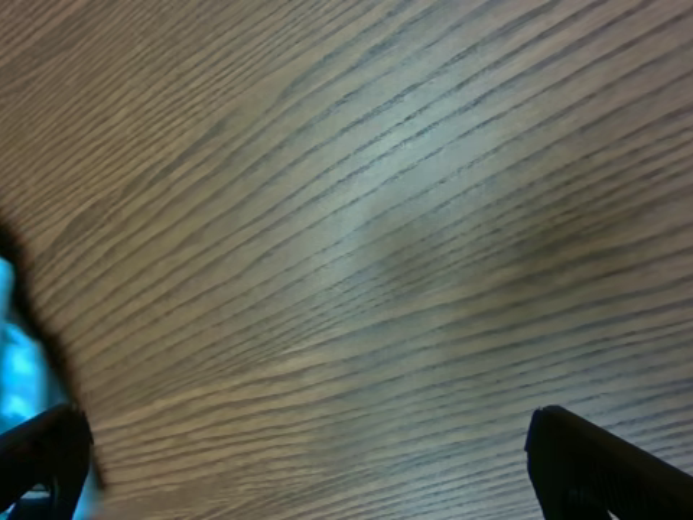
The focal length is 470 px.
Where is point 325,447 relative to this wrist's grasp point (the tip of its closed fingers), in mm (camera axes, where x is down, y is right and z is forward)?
(64, -3, 153)

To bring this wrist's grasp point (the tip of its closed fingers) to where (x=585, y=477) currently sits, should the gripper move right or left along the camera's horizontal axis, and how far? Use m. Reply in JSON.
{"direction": "right", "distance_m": 0.047}

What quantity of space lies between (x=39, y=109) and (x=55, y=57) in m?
0.032

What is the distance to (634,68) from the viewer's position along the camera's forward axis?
18.3 centimetres

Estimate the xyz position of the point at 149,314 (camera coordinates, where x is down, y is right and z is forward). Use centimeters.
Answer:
(3.1, -11.4, 26.2)

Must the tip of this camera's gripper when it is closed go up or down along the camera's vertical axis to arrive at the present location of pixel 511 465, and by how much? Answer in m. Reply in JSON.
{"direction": "down", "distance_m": 0.061}

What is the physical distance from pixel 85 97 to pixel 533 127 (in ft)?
0.750

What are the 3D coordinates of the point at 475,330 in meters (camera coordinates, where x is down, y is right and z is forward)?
(0.031, 0.058, 0.216)

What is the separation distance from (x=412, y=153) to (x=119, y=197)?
0.163 meters

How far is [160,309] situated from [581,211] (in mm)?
215

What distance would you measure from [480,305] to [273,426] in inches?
5.04

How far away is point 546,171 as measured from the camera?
19.7 cm

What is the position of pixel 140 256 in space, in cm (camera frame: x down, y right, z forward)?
(-0.2, -11.7, 25.6)

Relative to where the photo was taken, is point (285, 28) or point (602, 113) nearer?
point (602, 113)

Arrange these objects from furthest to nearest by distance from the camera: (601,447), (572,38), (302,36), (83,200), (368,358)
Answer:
(83,200)
(368,358)
(302,36)
(572,38)
(601,447)

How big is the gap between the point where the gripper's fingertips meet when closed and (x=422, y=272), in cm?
13.3

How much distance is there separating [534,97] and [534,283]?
77 mm

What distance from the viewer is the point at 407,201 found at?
213 mm

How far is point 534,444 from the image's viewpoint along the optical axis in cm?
9.7

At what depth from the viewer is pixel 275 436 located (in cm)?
25.5

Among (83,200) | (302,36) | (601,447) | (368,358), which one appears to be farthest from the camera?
(83,200)

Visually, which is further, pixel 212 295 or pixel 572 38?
pixel 212 295

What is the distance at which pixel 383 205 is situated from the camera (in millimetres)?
216

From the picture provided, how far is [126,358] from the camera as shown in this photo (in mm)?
272

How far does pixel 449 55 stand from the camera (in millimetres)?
198

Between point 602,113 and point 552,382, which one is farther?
point 552,382

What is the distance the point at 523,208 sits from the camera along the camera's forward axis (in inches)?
7.95
